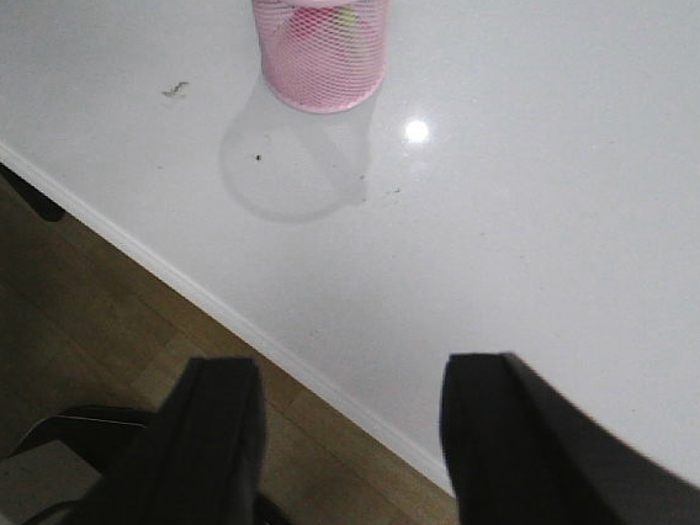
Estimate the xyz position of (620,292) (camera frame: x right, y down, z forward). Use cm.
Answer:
(15.2, 1.7, 34.7)

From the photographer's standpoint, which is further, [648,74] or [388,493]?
[388,493]

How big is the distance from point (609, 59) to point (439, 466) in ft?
0.925

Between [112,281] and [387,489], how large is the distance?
2.084 ft

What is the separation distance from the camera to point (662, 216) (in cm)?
36.3

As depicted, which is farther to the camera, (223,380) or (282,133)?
(282,133)

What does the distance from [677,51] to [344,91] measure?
0.741ft

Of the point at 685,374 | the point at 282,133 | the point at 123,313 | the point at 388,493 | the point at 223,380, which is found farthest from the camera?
the point at 123,313

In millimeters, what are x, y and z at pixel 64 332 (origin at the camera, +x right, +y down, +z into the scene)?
(-531, 129, 1134)

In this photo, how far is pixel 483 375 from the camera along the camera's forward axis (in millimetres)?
104

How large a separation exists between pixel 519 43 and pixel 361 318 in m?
0.218

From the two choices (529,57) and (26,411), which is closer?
(529,57)

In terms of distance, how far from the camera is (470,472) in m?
0.095

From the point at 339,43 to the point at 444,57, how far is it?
0.103 meters

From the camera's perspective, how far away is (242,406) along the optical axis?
0.309ft

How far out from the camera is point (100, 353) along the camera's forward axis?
3.678ft

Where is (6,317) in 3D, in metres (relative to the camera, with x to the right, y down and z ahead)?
(-0.644, 0.102, 1.142)

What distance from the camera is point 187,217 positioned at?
1.178 ft

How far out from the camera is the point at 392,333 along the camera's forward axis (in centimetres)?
33.7

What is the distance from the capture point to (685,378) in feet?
1.087

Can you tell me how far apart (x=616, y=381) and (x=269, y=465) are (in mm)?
826

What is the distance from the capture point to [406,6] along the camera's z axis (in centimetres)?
41.5

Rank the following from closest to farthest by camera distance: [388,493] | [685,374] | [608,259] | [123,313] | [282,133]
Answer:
[685,374] < [608,259] < [282,133] < [388,493] < [123,313]
